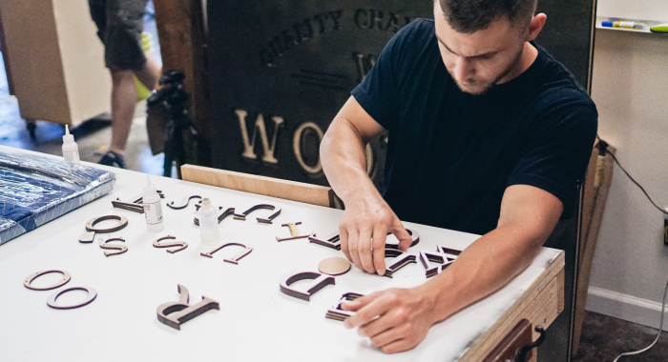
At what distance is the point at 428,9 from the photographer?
2.17m

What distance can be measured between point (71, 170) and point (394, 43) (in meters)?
0.97

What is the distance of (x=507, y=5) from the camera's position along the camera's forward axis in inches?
48.2

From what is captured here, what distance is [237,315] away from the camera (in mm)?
1129

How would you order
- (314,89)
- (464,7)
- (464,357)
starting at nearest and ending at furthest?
(464,357), (464,7), (314,89)

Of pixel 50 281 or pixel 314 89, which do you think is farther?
pixel 314 89

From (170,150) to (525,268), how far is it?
240cm

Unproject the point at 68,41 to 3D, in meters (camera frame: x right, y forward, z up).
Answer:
(-1.46, 3.34, 0.77)

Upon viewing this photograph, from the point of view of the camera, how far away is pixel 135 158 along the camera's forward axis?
138 inches

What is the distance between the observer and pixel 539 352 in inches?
88.4

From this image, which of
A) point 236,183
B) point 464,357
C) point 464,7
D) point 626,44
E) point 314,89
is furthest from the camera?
point 314,89

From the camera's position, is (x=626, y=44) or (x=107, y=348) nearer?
(x=107, y=348)

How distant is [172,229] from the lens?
4.89ft

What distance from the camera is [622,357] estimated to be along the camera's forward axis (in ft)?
7.63

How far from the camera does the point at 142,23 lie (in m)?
3.14

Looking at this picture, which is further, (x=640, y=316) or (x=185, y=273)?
(x=640, y=316)

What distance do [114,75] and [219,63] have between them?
84 centimetres

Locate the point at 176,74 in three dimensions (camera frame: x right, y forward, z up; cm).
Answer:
(-79, 305, 53)

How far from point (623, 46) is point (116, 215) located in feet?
5.83

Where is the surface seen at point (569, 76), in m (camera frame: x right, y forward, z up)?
(0.56, 1.46, 0.25)

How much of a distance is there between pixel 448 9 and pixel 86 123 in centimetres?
291

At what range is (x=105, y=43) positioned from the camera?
330 cm

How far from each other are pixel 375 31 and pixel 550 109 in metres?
1.09
